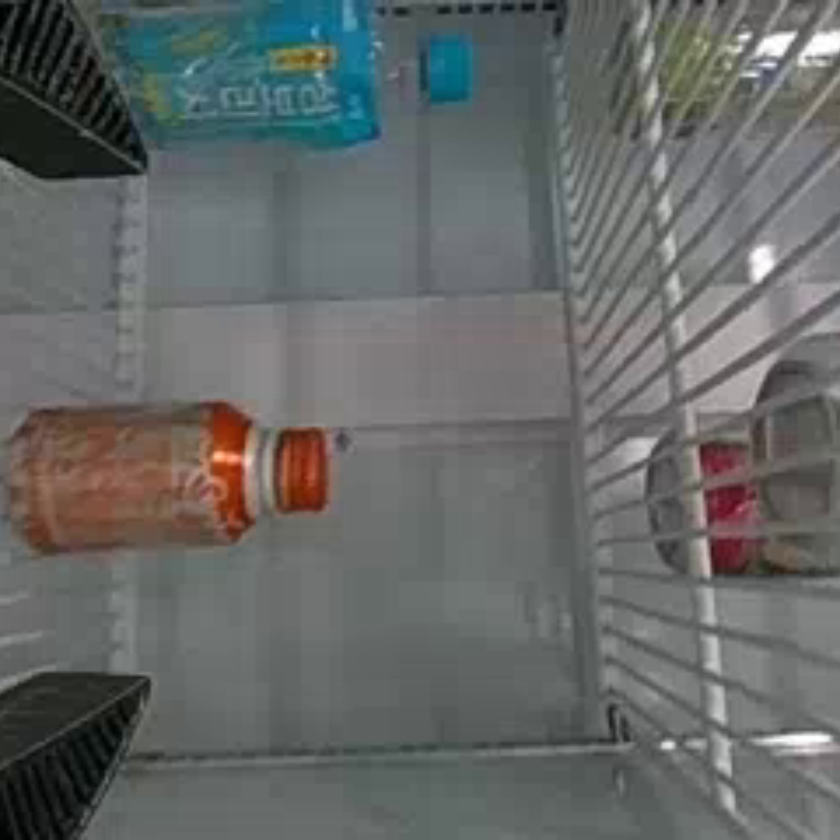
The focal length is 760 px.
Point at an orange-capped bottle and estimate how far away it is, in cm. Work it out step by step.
Location: (131, 477)
Opposite edges: (7, 482), (326, 470)
Apparent span = sqrt((326 - 7)**2 + (482 - 470)**2) = 319 px
True span ~ 12.9 cm
Distance from the camera = focal length * true span / apparent span = 760 * 12.9 / 319 = 30.7 cm
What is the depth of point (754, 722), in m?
0.44
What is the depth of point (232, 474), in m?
0.31
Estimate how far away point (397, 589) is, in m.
0.47
